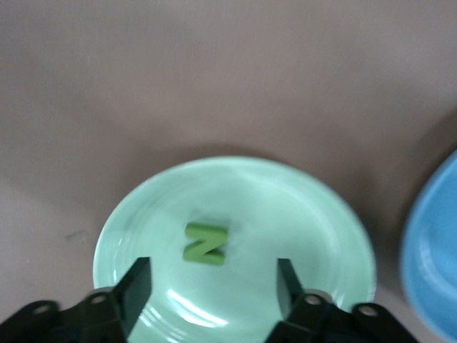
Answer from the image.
Straight-line range from the fingertips to the green plate at pixel x=276, y=212: sixty-five millimetres.
With respect to the fingers, the blue plate at pixel x=429, y=250 is located on the right.
Measured along the approach axis, the fingertips are short of the blue plate at pixel x=429, y=250 by thirty-seven millimetres.
